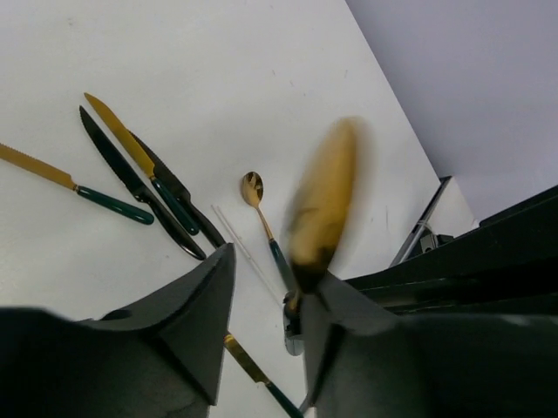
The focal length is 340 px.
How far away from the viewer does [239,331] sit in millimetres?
435

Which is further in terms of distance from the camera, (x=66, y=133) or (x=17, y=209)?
(x=66, y=133)

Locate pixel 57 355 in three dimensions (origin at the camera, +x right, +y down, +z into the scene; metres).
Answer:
(-0.025, 0.016, 0.038)

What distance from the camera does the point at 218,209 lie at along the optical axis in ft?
1.458

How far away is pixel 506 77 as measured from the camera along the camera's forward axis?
2.083ft

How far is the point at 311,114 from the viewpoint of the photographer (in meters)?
0.575

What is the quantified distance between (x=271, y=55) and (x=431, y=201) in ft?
1.561

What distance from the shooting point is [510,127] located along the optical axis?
2.237 ft

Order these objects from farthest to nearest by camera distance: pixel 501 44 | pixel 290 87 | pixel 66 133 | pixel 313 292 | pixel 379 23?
pixel 379 23
pixel 501 44
pixel 290 87
pixel 66 133
pixel 313 292

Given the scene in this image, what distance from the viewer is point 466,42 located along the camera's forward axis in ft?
2.098

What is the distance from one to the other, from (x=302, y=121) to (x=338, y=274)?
25.8 cm

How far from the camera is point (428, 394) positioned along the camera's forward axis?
0.096ft

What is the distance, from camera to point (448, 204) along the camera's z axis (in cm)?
78.7

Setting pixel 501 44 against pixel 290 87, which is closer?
pixel 290 87

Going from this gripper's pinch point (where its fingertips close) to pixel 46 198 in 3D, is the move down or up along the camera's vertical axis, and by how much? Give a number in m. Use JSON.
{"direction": "up", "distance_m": 0.030}

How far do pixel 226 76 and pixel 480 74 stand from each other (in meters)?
0.505

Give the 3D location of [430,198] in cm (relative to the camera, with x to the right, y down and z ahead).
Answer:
(34.1, -2.7, 75.9)

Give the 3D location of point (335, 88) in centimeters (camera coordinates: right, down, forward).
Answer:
(10.5, -22.5, 62.3)

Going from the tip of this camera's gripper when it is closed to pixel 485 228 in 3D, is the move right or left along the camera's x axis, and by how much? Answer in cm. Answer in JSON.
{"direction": "right", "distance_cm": 8.5}

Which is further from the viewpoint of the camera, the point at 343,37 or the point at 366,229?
the point at 343,37

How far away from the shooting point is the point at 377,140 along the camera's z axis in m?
0.673

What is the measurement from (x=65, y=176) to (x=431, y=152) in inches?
29.87

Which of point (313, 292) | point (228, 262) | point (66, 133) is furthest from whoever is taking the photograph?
point (66, 133)

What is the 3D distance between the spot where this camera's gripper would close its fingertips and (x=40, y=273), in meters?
0.283

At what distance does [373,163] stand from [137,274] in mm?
469

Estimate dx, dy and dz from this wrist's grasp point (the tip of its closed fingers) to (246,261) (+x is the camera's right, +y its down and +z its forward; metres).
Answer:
(-0.036, 0.050, 0.308)

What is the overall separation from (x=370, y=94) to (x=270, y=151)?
299 millimetres
